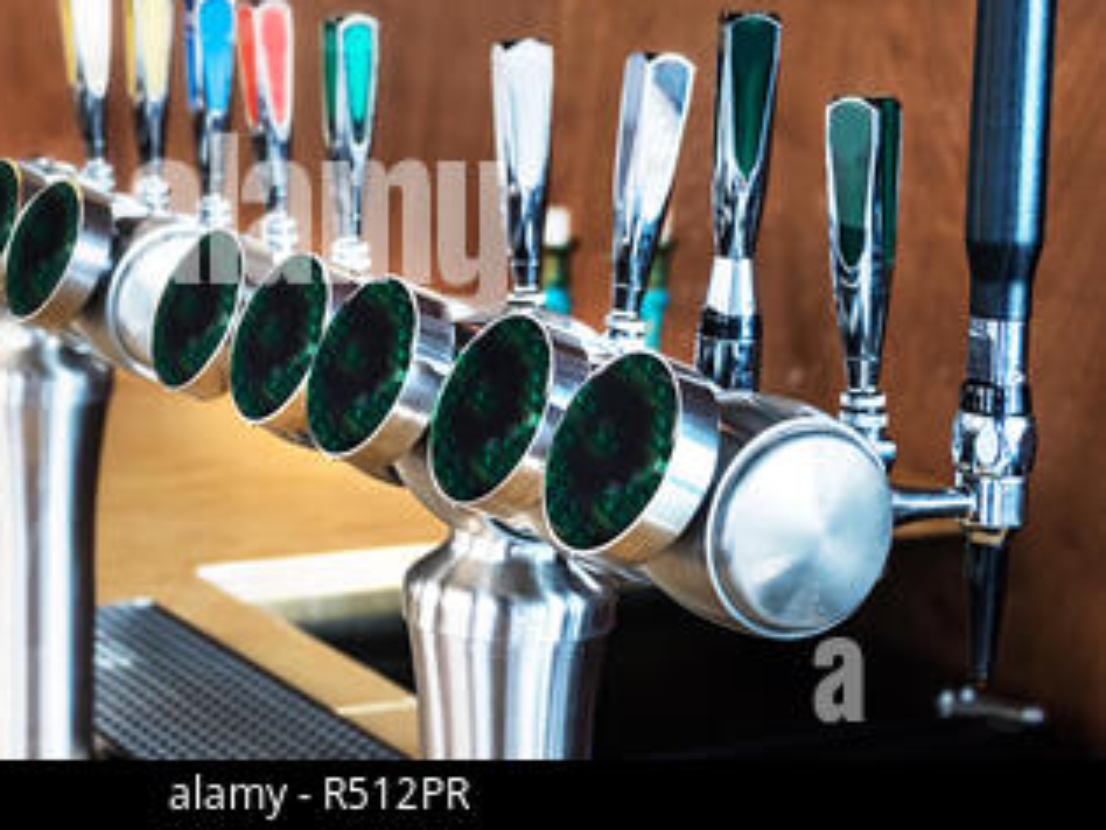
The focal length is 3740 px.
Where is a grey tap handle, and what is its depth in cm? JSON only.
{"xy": [1009, 127], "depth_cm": 171.6}
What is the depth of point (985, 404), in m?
1.766
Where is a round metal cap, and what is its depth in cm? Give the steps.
Pixel: (799, 530)
Endpoints: (764, 635), (834, 425)
Size in pixels = sqrt((834 - 764)**2 + (635 - 425)**2) = 221 px
Real size ~ 9.5 cm
Distance = focal length * real size / size in pixels = 3740 * 9.5 / 221 = 160.8 cm
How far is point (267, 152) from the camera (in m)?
2.097
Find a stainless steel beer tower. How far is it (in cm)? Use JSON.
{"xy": [453, 376], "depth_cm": 172.7}
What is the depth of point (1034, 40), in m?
1.707
